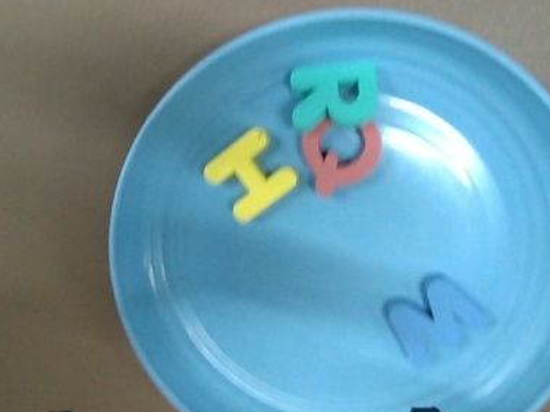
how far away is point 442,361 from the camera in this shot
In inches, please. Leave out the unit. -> 9.5
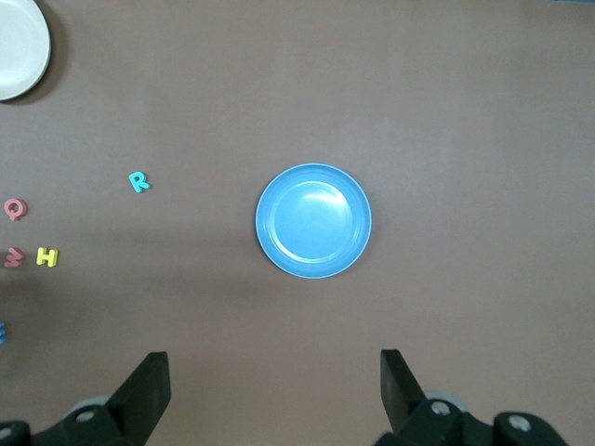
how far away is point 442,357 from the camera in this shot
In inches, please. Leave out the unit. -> 25.6
